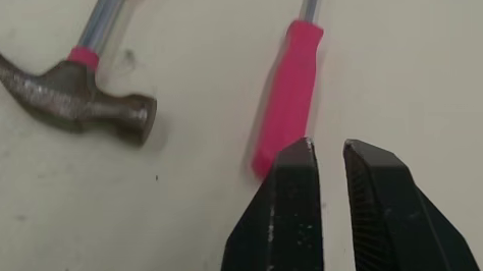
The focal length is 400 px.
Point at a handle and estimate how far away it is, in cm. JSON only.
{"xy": [292, 87], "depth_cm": 17.9}
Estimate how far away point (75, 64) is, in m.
0.16
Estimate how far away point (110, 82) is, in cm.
17.5
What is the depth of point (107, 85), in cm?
17.4
